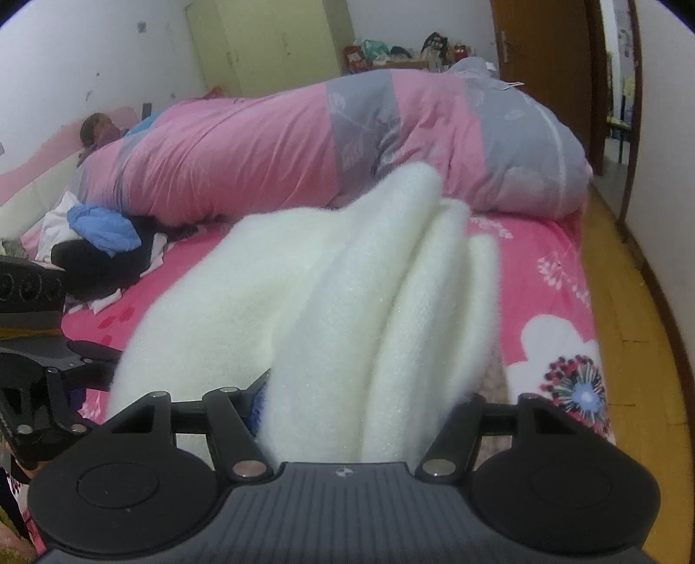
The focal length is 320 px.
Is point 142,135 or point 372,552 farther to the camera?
point 142,135

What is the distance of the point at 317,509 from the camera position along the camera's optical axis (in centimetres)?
4.7

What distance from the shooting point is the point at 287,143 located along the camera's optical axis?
0.540m

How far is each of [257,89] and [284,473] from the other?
7.366 feet

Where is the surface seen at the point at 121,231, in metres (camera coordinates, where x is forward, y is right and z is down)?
(0.701, -0.593, -0.177)

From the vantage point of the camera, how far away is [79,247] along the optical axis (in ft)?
2.154

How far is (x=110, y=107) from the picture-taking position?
122.8cm

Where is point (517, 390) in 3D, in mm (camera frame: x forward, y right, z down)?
(315, 193, 104)

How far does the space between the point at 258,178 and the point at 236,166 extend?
0.051 metres

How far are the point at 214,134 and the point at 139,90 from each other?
1570mm

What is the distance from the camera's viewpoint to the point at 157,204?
26.79 inches

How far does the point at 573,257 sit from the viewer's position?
1.527ft

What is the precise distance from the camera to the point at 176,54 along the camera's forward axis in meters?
1.511

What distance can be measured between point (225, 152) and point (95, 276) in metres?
0.491

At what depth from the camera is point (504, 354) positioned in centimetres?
35.5

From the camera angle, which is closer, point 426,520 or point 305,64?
point 426,520

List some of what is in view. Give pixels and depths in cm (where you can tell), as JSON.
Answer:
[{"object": "wooden floor", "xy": [643, 347]}, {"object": "person", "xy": [98, 130], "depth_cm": 104.7}]

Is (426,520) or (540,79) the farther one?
(540,79)
